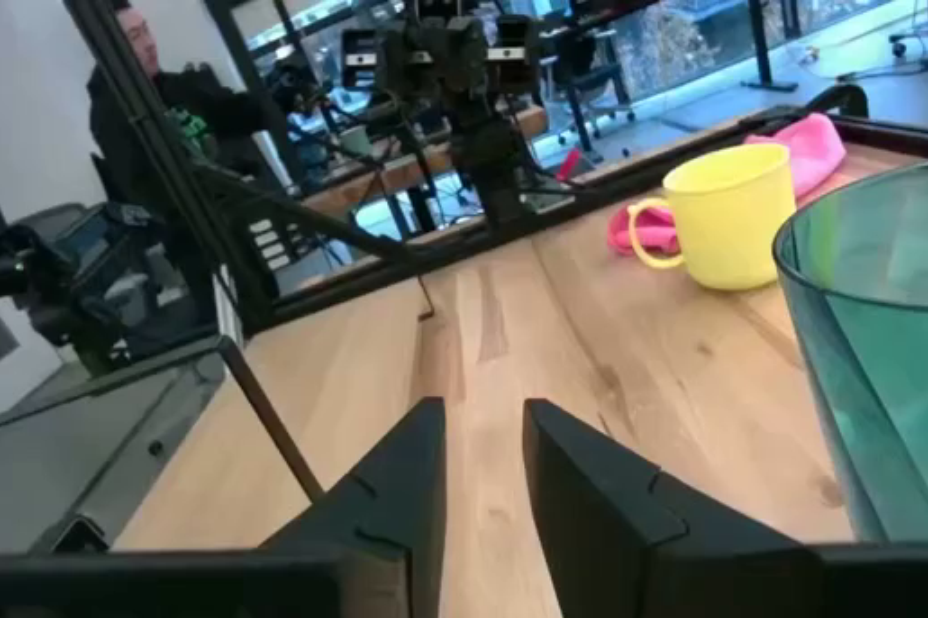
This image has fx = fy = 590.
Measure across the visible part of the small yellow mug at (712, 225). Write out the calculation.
True size ≈ 11.0 cm
Edges: (704, 155), (721, 289)
Size in the image = √((721 - 704)² + (289 - 155)²) = 135 px
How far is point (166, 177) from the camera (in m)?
0.710
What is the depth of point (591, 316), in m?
0.503
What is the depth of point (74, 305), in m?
0.771
